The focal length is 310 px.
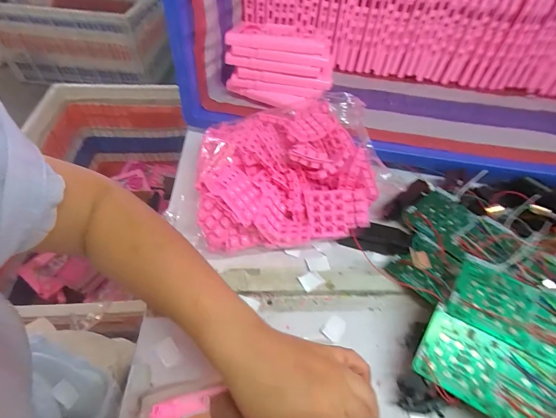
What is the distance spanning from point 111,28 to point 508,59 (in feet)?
5.582

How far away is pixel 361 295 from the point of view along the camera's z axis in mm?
391

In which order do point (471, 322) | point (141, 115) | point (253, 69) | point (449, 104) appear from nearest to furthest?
point (471, 322)
point (253, 69)
point (449, 104)
point (141, 115)

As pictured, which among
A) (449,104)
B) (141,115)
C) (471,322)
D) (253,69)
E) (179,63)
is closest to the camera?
(471,322)

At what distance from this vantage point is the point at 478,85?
664 mm

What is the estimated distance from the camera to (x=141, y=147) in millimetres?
1307

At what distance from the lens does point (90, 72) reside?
5.702 ft

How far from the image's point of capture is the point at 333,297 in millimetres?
389

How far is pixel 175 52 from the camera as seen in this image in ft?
1.547

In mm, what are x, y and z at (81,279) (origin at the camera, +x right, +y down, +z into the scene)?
(-557, 199, 868)

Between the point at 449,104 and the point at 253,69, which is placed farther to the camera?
the point at 449,104

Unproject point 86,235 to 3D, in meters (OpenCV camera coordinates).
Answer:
(-0.194, 0.027, 0.311)

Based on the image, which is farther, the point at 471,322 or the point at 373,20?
the point at 373,20

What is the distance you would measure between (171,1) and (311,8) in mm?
345

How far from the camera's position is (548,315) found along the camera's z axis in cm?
30.3

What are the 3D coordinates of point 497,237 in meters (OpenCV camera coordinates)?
(0.275, 0.036, 0.383)

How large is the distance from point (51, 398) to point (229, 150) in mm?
357

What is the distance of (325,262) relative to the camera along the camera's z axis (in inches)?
16.08

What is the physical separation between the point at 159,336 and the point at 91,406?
125 millimetres

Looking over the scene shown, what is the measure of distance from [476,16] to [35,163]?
2.426ft

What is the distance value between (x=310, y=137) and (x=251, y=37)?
207 millimetres

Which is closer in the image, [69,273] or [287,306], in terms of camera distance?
[287,306]

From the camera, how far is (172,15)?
428mm
